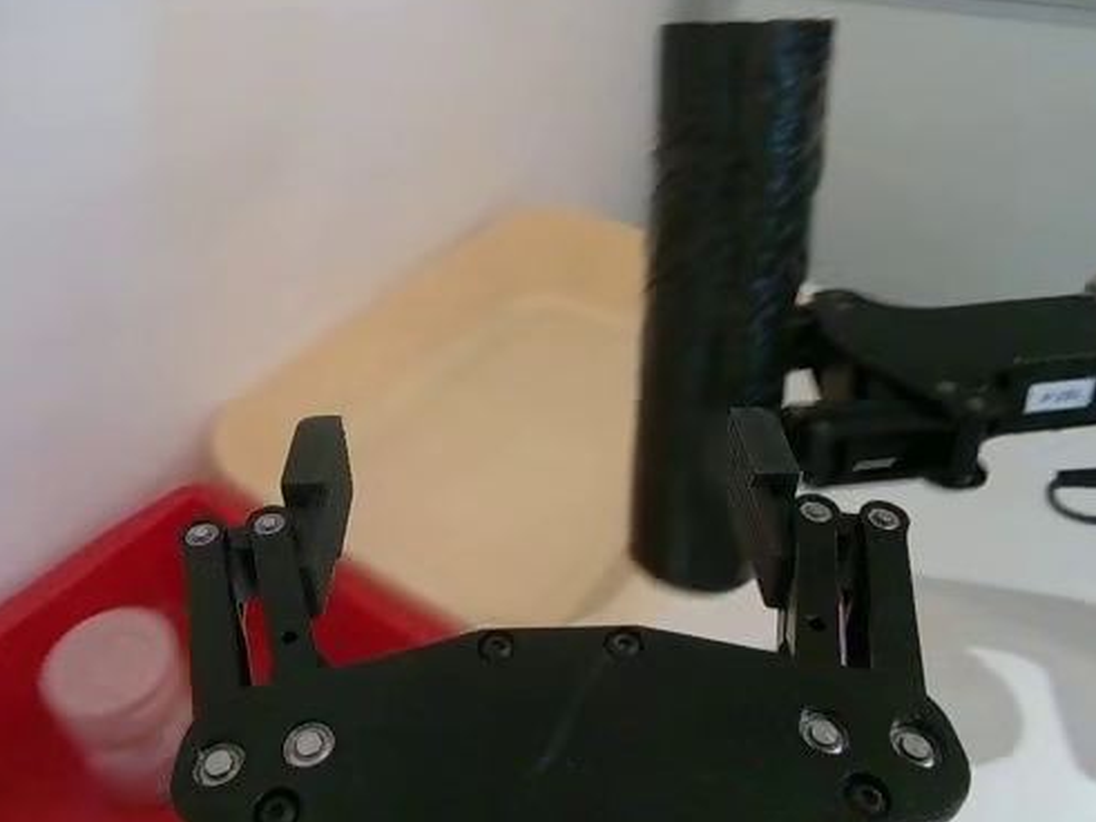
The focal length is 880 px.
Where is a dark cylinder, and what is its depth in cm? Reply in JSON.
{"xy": [744, 85], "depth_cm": 22.7}
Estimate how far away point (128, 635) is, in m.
0.37
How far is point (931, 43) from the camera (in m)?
0.84
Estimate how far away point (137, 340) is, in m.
0.44
